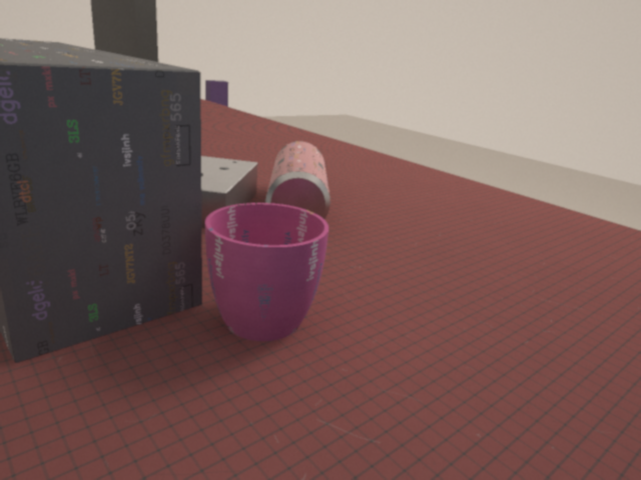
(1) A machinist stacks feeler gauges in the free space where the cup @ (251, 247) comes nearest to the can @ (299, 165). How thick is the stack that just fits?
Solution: 10.2 centimetres
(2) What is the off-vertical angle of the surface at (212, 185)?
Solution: 89°
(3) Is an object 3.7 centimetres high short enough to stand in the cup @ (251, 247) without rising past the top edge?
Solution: yes
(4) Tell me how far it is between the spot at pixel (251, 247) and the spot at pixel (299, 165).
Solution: 19.0 centimetres
